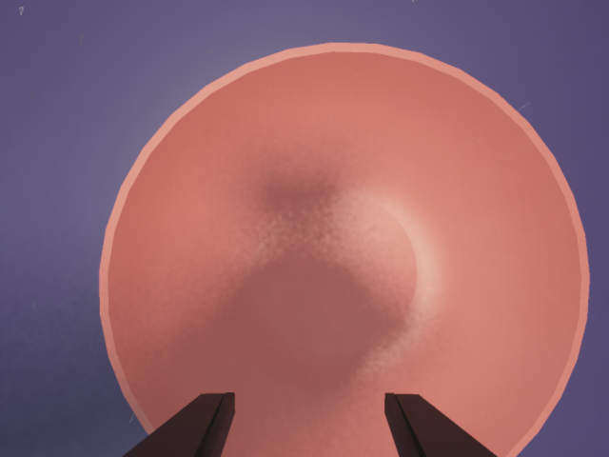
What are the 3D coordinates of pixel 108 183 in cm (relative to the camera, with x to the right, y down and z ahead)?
(-9.1, -2.1, 17.5)

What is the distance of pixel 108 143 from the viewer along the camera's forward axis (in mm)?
174

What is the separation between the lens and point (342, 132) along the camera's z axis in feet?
0.528

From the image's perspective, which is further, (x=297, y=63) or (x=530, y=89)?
(x=530, y=89)

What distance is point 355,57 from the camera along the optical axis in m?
0.133

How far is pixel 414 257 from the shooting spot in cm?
17.7

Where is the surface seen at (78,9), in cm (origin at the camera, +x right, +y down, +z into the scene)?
(-10.1, -9.8, 17.0)

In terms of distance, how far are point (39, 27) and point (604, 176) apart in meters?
0.270

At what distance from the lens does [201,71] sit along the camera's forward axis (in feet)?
0.567

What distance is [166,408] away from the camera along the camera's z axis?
0.144 metres

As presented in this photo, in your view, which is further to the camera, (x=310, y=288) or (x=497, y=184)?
(x=310, y=288)

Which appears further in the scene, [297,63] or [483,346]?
[483,346]

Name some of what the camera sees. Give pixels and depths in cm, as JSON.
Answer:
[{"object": "bowl", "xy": [345, 257], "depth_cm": 17.6}]

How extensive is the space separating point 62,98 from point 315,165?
0.119 m

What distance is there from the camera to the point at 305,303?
177mm

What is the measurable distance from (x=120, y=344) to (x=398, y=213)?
126 mm

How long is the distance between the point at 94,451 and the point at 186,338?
0.084 metres

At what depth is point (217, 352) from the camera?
16.6 centimetres
